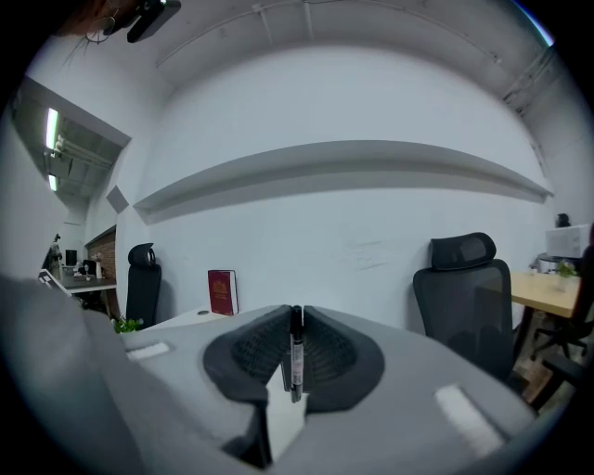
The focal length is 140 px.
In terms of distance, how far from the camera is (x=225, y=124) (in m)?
0.599

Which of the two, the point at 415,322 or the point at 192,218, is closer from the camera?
the point at 415,322

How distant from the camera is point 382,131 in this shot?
1.525 feet

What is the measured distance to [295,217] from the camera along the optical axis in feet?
2.121

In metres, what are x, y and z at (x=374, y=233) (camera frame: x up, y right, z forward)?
(0.013, 0.341, 0.585)

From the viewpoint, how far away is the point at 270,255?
0.649m

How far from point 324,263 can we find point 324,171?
0.440 meters

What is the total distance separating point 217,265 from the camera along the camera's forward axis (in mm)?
690

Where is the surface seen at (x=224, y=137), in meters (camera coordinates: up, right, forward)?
(0.508, -0.383, 0.587)

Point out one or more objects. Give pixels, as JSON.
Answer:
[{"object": "black pen", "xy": [295, 353]}]

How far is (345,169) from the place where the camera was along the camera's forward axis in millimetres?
631

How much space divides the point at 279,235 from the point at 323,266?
0.807ft

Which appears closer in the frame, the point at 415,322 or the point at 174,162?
the point at 415,322

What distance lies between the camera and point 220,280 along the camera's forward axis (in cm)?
61.6

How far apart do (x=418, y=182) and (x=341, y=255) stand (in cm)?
56.3

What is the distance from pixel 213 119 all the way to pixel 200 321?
3.635ft

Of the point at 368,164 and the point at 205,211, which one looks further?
the point at 205,211

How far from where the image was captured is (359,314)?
561 mm
